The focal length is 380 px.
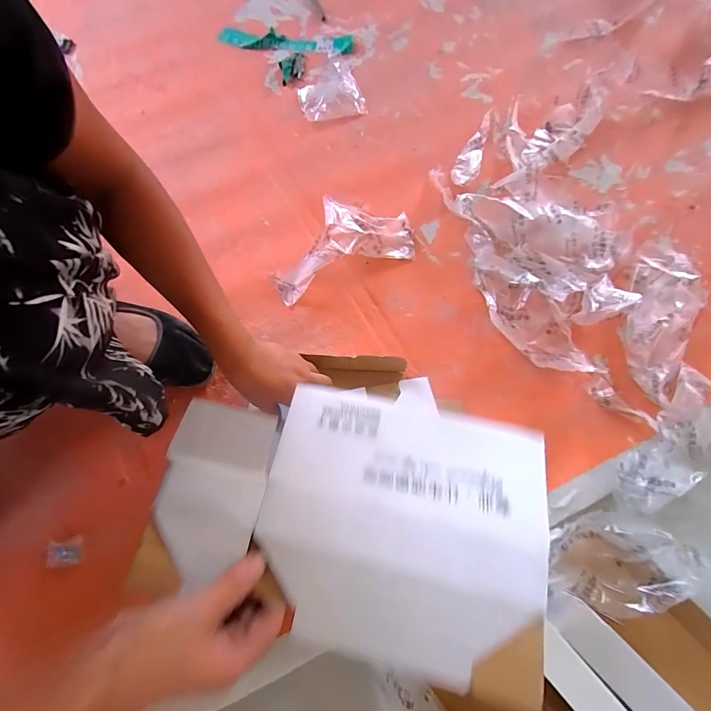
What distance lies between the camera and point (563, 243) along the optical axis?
1.945 feet

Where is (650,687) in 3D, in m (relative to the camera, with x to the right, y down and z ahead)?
(0.275, 0.314, 0.373)

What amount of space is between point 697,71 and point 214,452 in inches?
38.08

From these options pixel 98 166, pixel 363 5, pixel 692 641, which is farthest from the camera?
pixel 363 5

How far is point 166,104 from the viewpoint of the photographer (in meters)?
0.67

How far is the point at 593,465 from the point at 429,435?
1.027ft

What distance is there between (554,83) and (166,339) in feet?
2.78

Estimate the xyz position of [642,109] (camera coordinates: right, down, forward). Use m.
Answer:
(0.488, -0.422, 0.714)

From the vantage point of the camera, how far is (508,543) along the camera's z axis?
0.29m

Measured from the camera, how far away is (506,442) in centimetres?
33.3

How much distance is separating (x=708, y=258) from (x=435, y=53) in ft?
1.88

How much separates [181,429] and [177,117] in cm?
62.3

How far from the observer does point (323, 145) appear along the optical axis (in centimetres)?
65.7

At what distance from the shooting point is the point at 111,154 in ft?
1.03

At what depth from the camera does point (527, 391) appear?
54.4 cm

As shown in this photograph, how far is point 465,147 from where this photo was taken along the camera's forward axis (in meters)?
0.66

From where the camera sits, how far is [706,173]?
68.2cm

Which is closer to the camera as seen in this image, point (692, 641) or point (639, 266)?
point (692, 641)

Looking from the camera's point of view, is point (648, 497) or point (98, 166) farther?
point (648, 497)

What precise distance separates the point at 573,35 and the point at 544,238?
0.47 metres

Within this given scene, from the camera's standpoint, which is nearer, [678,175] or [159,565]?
[159,565]

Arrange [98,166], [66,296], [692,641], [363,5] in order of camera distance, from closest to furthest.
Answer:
[66,296], [98,166], [692,641], [363,5]

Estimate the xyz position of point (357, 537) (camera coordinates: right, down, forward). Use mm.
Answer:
(1, 139, 287)
